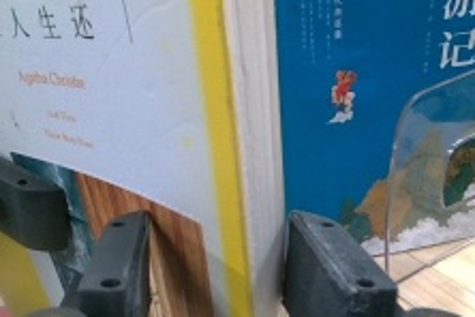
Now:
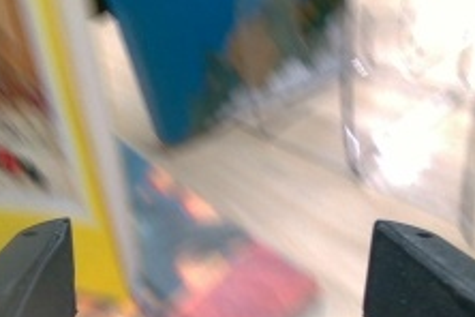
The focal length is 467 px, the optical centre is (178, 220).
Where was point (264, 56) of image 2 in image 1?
[401, 215]
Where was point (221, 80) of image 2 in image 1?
[355, 231]
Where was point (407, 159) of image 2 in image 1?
out of view
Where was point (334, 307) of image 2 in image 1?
out of view
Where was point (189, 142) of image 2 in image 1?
hidden
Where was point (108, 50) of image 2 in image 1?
hidden
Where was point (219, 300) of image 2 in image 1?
out of view
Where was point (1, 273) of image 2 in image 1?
on the gripper
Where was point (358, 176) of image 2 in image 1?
out of view
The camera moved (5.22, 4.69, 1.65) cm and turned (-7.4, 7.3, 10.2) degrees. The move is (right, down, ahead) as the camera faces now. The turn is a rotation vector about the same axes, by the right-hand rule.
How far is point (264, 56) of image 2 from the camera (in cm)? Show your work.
Match in image 1: (401, 215)
Lens distortion: small
With the camera's turn undone = (401, 215) rotated by (7.4, -7.3, -10.2) degrees = (325, 123)
Parallax in y = 123 - 56 = 67 px
Pixels from centre = 123 - 220 = -97 px
Depth = (focal length * move down - pixels from centre * move ahead) / parallax = (467 * 4.69 - (-97) * 1.65) / 67 = (2190.23 - (-160.05)) / 67 = 2350.28 / 67 = 35.1 cm
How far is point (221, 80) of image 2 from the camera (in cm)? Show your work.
Match in image 1: (355, 231)
Lens distortion: small
With the camera's turn undone = (355, 231) rotated by (7.4, -7.3, -10.2) degrees = (285, 146)
Parallax in y = 146 - 80 = 66 px
Pixels from centre = 146 - 220 = -74 px
Depth = (focal length * move down - pixels from centre * move ahead) / parallax = (467 * 4.69 - (-74) * 1.65) / 66 = (2190.23 - (-122.1)) / 66 = 2312.33 / 66 = 35.0 cm
